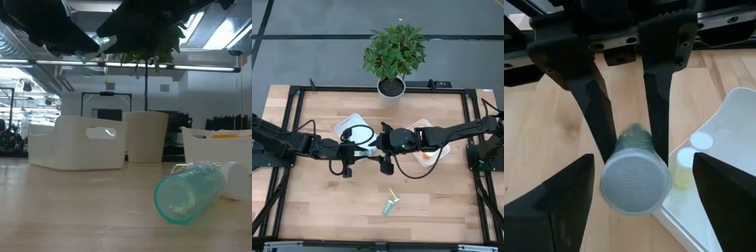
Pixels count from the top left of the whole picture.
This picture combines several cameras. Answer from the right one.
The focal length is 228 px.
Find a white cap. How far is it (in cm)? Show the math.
Position in the image: (634, 180)
Endpoints: (605, 166), (665, 196)
Size in the image = sqrt((665 - 605)**2 + (196 - 166)**2) = 67 px
True size ~ 2.8 cm
Distance = focal length * true size / size in the image = 228 * 2.8 / 67 = 9.5 cm
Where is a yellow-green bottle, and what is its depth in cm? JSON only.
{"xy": [684, 171], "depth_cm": 26.1}
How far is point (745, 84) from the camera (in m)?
0.42
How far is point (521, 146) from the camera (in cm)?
34.4
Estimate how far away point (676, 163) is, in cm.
26.4
